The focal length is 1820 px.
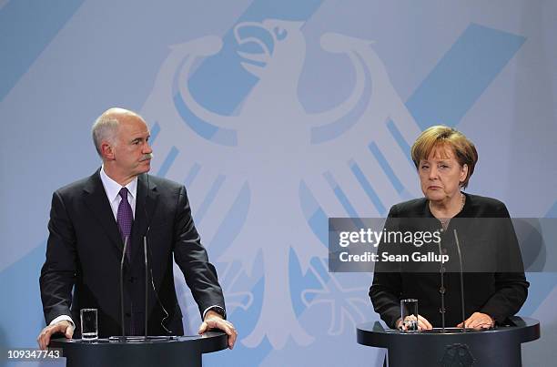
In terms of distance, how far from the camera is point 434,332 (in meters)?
6.87

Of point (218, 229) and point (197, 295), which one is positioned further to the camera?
point (218, 229)

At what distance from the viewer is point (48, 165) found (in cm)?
1015

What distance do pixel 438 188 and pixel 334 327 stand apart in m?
2.35

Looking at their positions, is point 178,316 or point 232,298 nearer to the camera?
point 178,316

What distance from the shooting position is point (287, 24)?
10.0 meters

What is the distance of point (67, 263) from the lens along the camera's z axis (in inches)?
307

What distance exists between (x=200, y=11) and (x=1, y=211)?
1578mm

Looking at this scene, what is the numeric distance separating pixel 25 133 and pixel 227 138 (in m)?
1.15

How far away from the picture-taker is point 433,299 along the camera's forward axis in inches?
300

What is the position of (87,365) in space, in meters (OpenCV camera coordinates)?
(-0.68, 0.65, 6.50)

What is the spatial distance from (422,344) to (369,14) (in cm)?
355

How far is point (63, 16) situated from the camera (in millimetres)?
10211

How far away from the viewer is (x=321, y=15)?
10.00 metres

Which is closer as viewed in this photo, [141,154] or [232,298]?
[141,154]

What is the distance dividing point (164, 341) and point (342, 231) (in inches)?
136

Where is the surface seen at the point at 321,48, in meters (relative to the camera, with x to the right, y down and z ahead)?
(0.24, -0.74, 9.98)

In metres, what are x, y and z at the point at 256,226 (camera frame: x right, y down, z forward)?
(-0.12, 0.23, 9.97)

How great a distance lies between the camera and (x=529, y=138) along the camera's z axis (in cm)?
987

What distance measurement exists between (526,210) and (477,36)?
987mm

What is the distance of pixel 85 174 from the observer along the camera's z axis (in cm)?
1008
